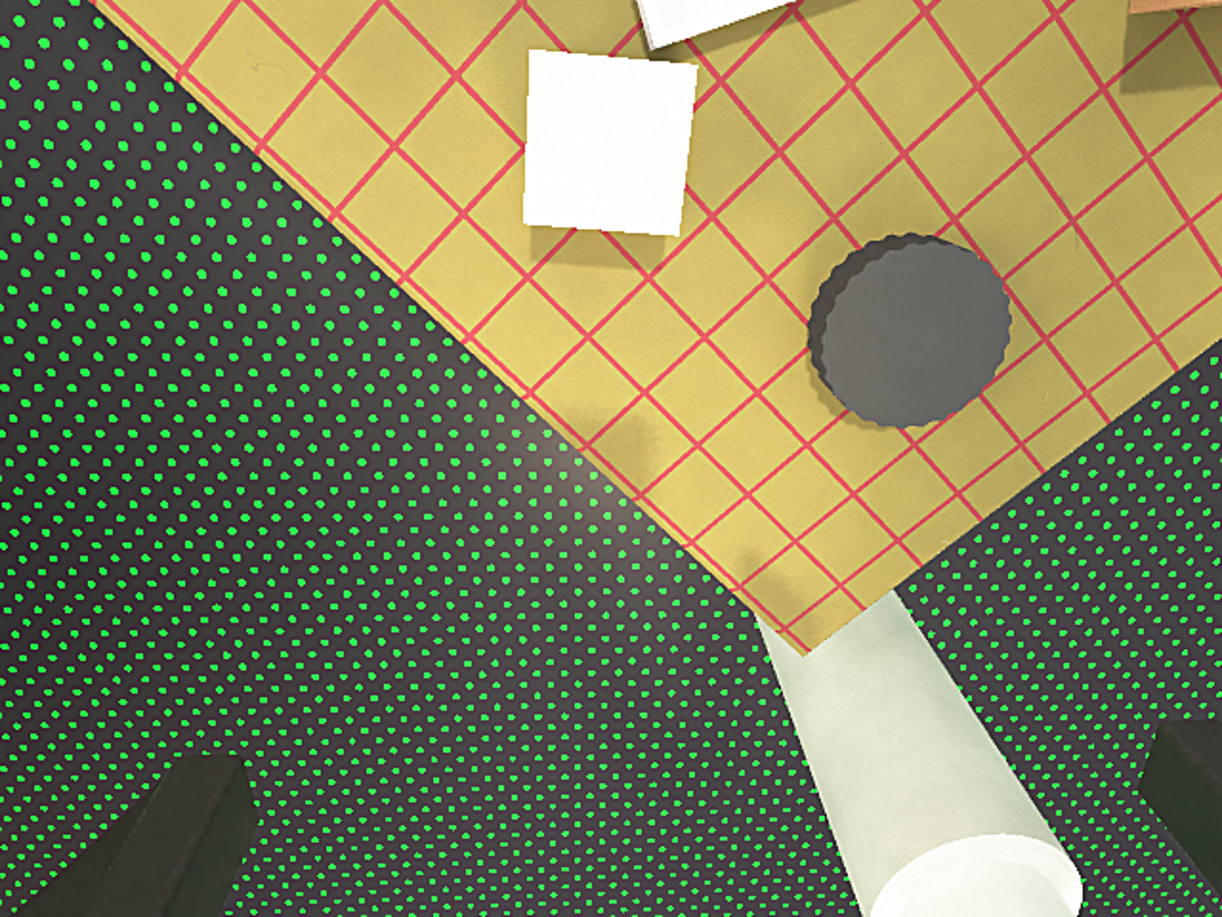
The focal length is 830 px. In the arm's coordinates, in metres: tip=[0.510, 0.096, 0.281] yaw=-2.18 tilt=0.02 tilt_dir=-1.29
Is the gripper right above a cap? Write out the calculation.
Cap: pixel (909, 329)
Spot straight below the gripper: (610, 304)
Offset right in the picture ≈ 0.088 m
Offset up in the picture ≈ -0.006 m
Picture right, in the arm's axes = (cos(yaw), sin(yaw)) = (cos(-2.18), sin(-2.18)) = (-0.572, -0.820)
Picture up, in the arm's axes = (-sin(yaw), cos(yaw)) = (0.820, -0.572)
Move = offset right × picture right + offset up × picture up = 0.088 × (-0.572, -0.820) + (-0.006) × (0.820, -0.572) = (-0.055, -0.069) m
New position = tip + move = (0.510, 0.096) + (-0.055, -0.069) = (0.455, 0.027) m
Length of the move = √((-0.055)² + (-0.069)²) = 0.088 m
Lined up (within 0.02 m)? 0.088 ≥ 0.02, so no
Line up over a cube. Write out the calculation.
Cube: pixel (608, 142)
Spot straight below the gripper: (610, 304)
Offset right in the picture ≈ -0.001 m
Offset up in the picture ≈ 0.049 m
Picture right, in the arm's axes = (cos(yaw), sin(yaw)) = (cos(-2.18), sin(-2.18)) = (-0.572, -0.820)
Picture up, in the arm's axes = (-sin(yaw), cos(yaw)) = (0.820, -0.572)
Move = offset right × picture right + offset up × picture up = -0.001 × (-0.572, -0.820) + 0.049 × (0.820, -0.572) = (0.041, -0.027) m
New position = tip + move = (0.510, 0.096) + (0.041, -0.027) = (0.551, 0.069) m
Length of the move = √(0.041² + (-0.027)²) = 0.049 m
Lined up before the move (within 0.02 m)? 0.049 ≥ 0.02, so no
